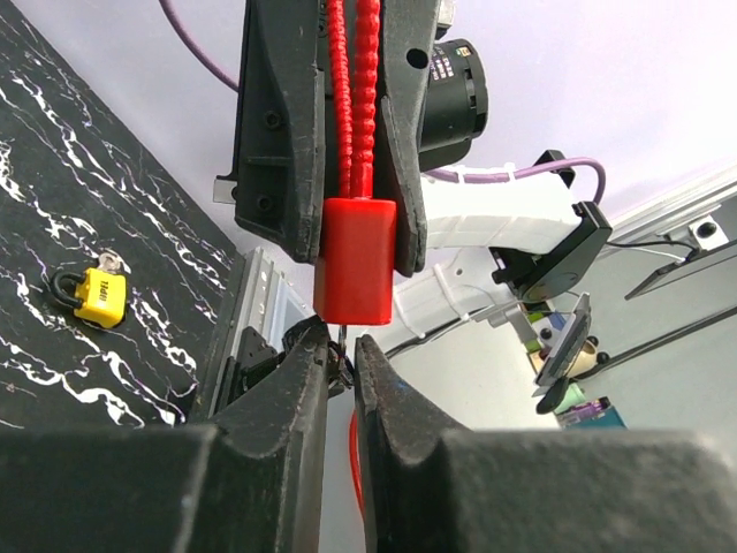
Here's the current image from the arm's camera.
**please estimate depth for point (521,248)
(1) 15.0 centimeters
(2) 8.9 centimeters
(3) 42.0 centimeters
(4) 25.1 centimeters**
3

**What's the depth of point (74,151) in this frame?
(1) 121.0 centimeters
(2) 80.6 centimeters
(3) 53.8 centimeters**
3

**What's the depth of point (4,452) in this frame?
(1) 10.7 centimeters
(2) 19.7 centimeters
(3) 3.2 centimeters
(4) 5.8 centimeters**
3

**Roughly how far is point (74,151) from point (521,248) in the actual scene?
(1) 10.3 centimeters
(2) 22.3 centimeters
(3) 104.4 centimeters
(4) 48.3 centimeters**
4

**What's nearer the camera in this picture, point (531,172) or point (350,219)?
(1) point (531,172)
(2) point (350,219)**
2

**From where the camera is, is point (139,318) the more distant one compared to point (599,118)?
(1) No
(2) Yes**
1

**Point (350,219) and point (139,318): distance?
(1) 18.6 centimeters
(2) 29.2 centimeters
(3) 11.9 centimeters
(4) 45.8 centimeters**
4

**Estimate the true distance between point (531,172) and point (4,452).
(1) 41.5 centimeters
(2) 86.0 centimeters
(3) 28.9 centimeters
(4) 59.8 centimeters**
1

